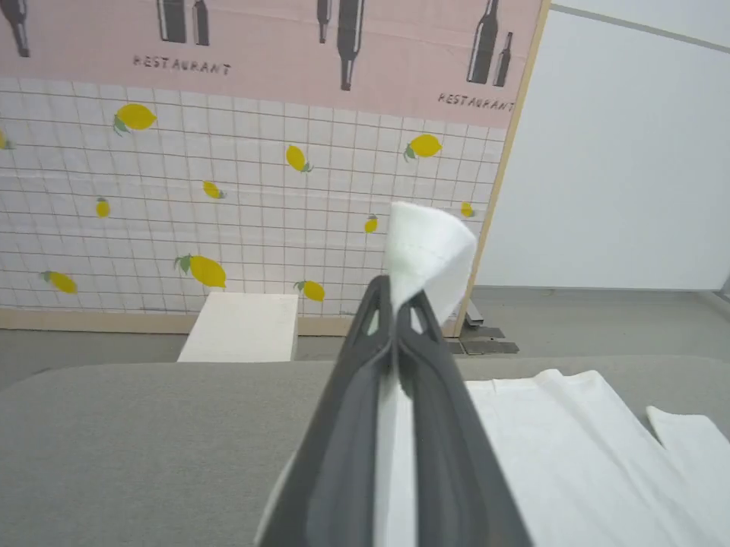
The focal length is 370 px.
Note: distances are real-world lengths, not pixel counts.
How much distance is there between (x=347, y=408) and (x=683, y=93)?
1.390 metres

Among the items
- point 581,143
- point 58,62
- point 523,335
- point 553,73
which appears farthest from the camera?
point 523,335

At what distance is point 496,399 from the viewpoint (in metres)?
0.469

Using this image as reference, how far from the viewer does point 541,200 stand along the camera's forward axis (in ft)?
3.635

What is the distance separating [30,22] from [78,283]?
570 millimetres

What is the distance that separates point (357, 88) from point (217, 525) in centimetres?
74.9

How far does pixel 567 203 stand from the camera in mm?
1123

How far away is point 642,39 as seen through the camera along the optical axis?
887mm

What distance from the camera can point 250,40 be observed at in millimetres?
693

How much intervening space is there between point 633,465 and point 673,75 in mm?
1086

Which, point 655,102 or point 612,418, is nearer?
point 612,418

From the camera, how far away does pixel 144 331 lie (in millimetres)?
1029

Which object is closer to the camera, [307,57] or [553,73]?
[307,57]

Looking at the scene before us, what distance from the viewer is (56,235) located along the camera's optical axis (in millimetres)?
858

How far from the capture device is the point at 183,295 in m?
0.979

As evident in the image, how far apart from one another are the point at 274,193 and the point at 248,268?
216mm

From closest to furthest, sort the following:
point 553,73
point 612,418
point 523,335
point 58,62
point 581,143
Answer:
point 612,418 < point 58,62 < point 553,73 < point 581,143 < point 523,335

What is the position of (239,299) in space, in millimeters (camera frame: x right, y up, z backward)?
(-323, -66, -970)

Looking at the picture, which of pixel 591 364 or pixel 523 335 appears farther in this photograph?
pixel 523 335

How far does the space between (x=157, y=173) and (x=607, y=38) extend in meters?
1.132

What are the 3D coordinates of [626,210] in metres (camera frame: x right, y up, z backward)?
(0.848, 0.207, -1.158)

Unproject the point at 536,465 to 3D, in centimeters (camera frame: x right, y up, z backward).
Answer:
(18.2, -20.5, -39.1)

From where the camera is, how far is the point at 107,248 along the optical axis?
889 mm
